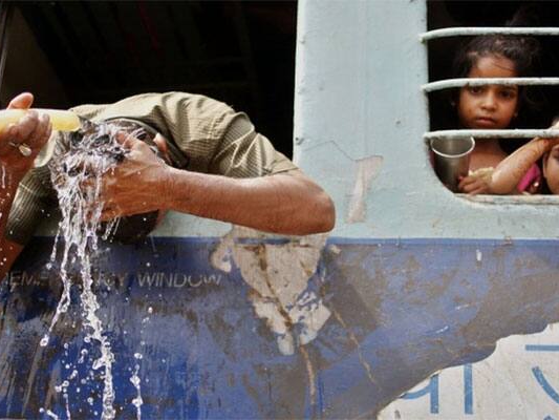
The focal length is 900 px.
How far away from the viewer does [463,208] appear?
217 centimetres

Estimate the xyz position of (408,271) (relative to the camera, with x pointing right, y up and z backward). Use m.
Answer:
(0.31, -0.15, -2.12)

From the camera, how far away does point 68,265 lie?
2168 millimetres

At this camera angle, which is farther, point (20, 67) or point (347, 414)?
point (20, 67)

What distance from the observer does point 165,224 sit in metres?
2.18

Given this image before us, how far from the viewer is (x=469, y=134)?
86.4 inches

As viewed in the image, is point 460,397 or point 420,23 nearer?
point 460,397

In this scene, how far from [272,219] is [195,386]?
422 mm

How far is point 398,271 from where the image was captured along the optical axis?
6.97 ft

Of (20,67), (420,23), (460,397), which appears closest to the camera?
(460,397)

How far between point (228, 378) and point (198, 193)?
438 mm

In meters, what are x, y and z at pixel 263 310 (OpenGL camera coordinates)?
(-0.04, -0.24, -2.11)

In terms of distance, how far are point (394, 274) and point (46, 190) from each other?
2.79ft

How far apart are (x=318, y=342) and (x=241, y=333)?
0.18m

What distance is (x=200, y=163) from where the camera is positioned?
7.17 ft

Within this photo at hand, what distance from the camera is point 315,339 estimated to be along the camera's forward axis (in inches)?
81.7

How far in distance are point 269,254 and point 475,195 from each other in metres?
0.54

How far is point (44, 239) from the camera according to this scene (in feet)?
7.17

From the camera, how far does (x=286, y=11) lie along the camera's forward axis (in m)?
3.75

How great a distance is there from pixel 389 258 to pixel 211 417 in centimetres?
56

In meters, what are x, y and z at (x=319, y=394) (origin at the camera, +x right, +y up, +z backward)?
(0.09, -0.42, -2.03)

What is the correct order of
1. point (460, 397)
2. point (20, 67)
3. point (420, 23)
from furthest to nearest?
point (20, 67) → point (420, 23) → point (460, 397)

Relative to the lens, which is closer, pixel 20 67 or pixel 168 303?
pixel 168 303
